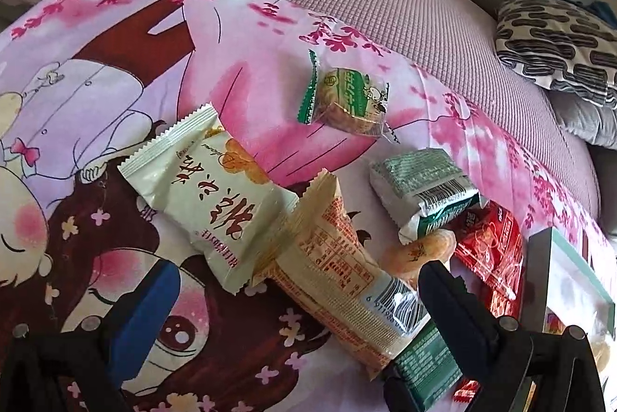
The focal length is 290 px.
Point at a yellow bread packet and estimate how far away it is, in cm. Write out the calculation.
Location: (193, 173)
Endpoints: (180, 226), (254, 160)
Apparent size = sqrt((254 - 180)^2 + (226 - 160)^2) = 99 px
Actual size ≈ 5.1 cm
Distance = focal length * actual size / apparent size = 290 * 5.1 / 99 = 14.9 cm
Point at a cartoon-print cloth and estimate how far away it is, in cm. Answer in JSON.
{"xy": [51, 200], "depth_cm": 12.0}
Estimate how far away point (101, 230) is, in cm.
12.8
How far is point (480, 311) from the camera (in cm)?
6.9
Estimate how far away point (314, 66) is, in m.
0.200
